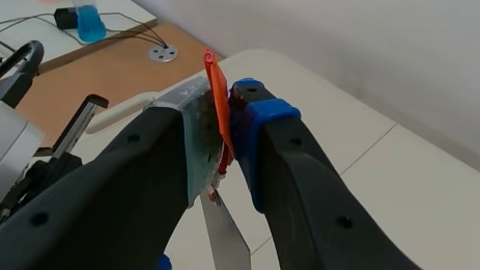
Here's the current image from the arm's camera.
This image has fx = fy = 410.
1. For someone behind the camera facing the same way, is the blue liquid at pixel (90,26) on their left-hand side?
yes
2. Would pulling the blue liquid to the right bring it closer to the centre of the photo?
yes
